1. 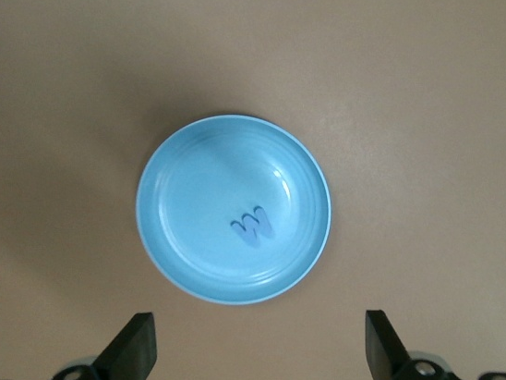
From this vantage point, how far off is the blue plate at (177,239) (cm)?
Estimated at 38.3 cm.

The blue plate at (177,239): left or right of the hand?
Left, I think.

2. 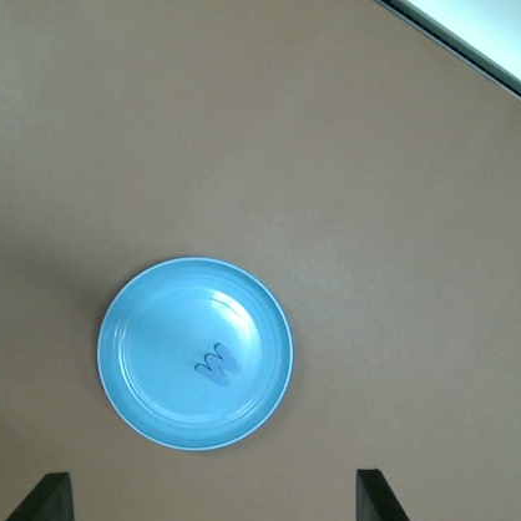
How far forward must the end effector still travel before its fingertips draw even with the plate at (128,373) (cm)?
Around 33.5 cm to go.

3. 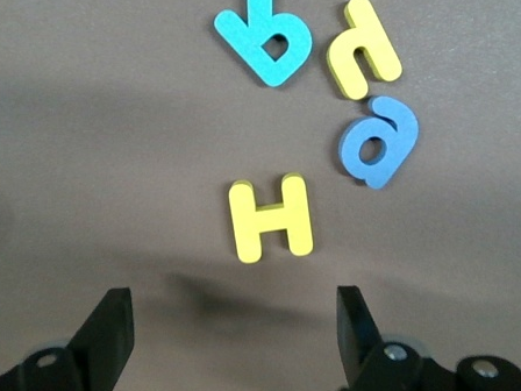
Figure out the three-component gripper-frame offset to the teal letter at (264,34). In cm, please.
Move the gripper 1.1 cm to the right, 9.6 cm up and 1.2 cm forward.

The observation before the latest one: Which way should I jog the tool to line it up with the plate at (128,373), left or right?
Left!

